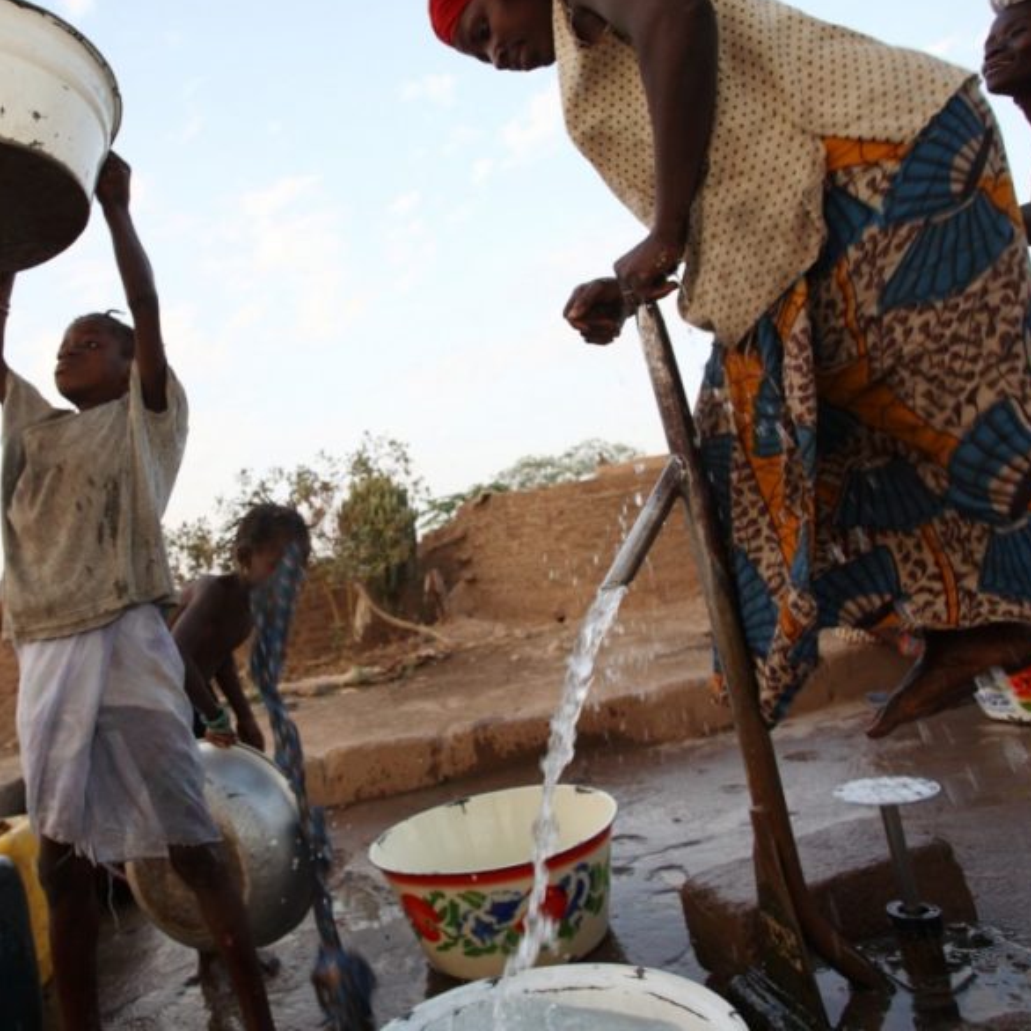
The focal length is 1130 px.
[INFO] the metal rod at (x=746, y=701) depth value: 1.5 m.
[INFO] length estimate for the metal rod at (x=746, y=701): 1.0 m.
